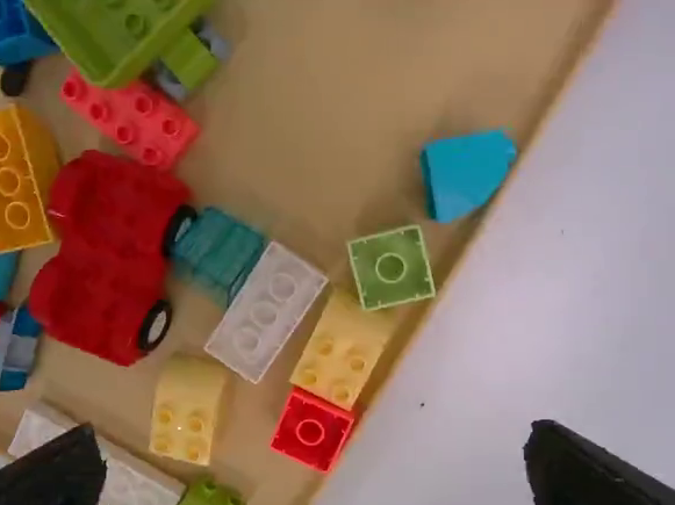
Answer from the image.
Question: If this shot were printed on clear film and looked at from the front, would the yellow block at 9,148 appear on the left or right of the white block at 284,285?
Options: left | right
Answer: left

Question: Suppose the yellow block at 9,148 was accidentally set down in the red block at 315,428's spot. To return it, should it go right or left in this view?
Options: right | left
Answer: left

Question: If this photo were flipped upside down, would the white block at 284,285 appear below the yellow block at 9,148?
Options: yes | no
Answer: no

